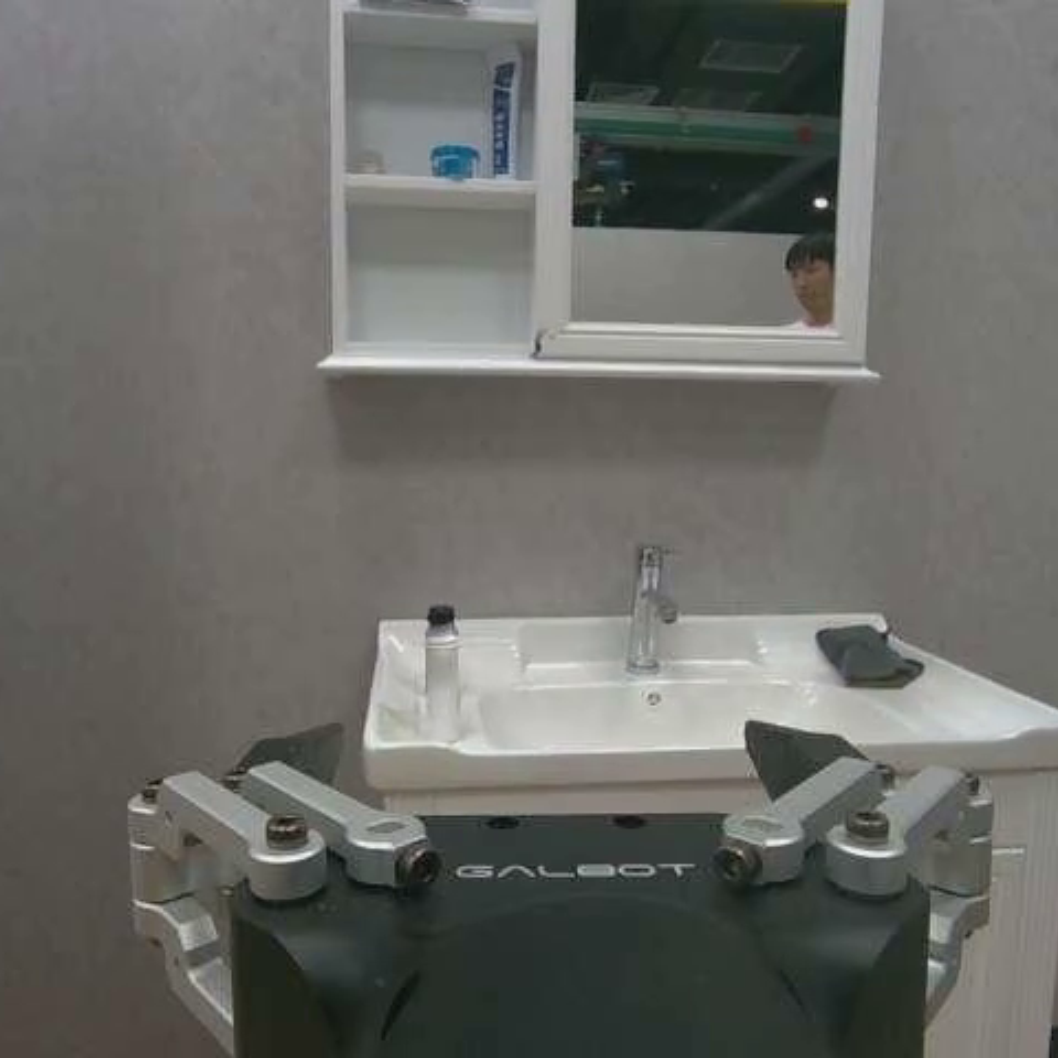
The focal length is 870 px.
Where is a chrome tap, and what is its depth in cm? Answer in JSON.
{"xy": [653, 607], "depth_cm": 126.3}
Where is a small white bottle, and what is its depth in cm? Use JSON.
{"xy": [441, 638], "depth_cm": 95.7}
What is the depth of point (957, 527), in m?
1.386
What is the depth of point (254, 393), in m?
1.250
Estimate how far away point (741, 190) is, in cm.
120.2
